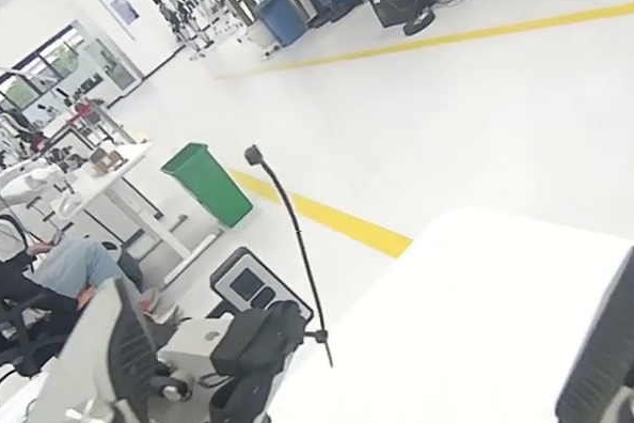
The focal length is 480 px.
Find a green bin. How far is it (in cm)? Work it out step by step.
Pixel: (189, 167)
Edges: (178, 152), (243, 217)
Size in the image = √((243 − 178)² + (217 − 152)²) = 92 px
Real size ≈ 49.7 cm
Depth = focal length × real size / size in the image = 480 × 49.7 / 92 = 259.3 cm
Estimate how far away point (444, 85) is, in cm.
257.8
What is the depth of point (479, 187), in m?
1.806
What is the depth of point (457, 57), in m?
2.747
